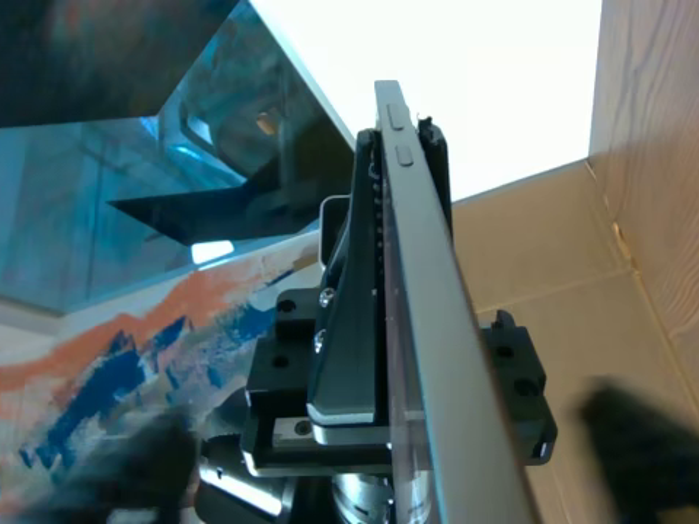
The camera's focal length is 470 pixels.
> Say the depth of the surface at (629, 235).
718 mm
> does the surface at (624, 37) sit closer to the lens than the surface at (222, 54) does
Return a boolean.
true
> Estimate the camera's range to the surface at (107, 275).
1150 mm
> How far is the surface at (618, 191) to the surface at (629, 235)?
72 mm
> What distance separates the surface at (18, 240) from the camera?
981 mm
